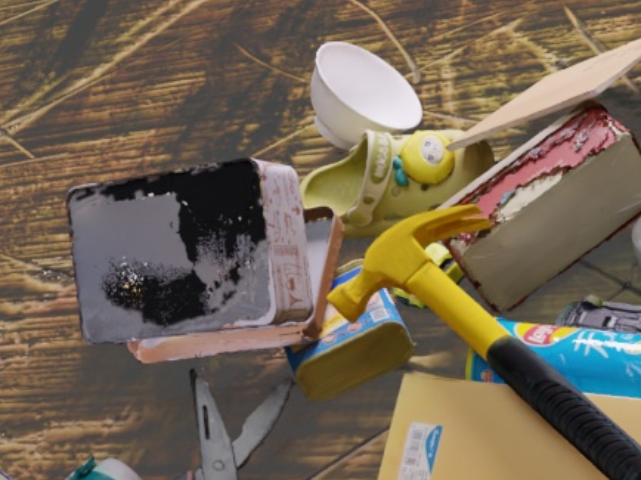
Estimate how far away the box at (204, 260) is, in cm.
110.4
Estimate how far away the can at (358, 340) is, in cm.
110.4
